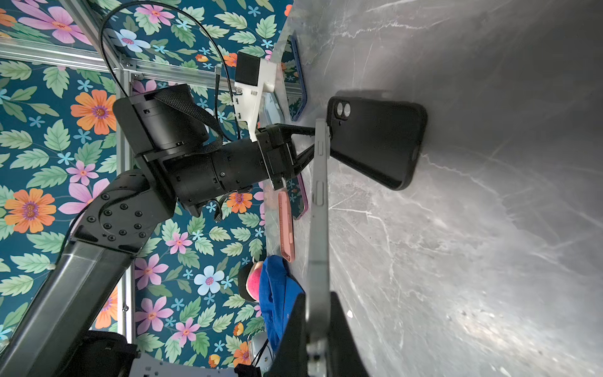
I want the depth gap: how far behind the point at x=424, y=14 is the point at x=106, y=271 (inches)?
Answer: Just about 1.4in.
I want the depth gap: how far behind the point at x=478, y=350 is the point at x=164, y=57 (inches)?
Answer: Just about 18.4in.
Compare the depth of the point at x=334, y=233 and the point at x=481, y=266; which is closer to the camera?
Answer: the point at x=481, y=266
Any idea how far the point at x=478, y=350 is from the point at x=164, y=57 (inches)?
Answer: Approximately 33.4in.
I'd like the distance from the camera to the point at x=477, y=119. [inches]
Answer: It's 5.5in away.
